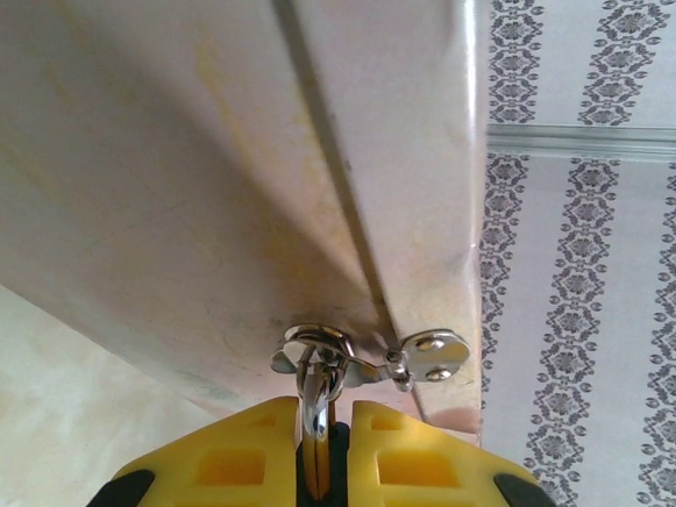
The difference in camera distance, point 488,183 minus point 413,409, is 69 cm.
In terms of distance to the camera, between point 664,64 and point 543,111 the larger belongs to point 543,111.
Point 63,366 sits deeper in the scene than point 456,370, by 7 cm.
